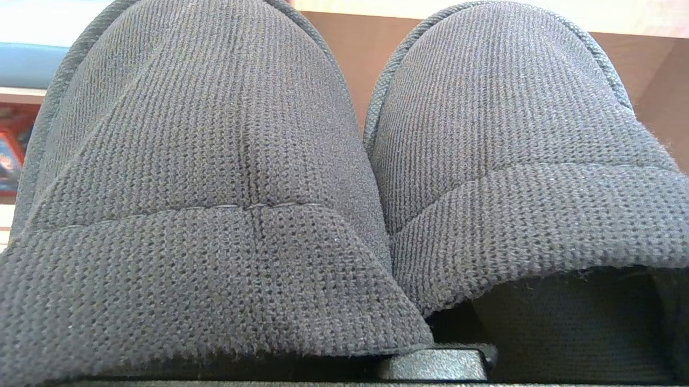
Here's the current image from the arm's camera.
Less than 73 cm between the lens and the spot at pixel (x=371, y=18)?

Yes.

